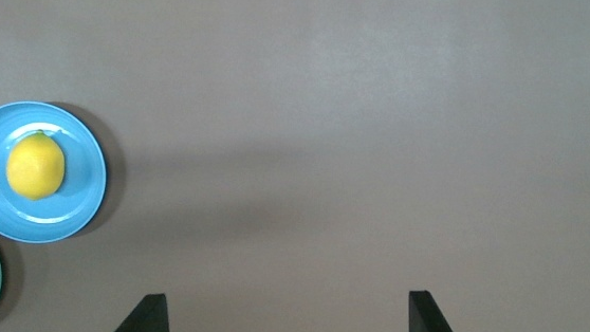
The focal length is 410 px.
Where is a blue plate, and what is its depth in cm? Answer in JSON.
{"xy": [47, 220], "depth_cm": 57.7}
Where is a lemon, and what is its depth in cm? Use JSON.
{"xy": [35, 165], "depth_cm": 51.9}
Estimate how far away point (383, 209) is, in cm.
59.6
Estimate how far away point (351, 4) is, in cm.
56.5
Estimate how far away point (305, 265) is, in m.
0.60
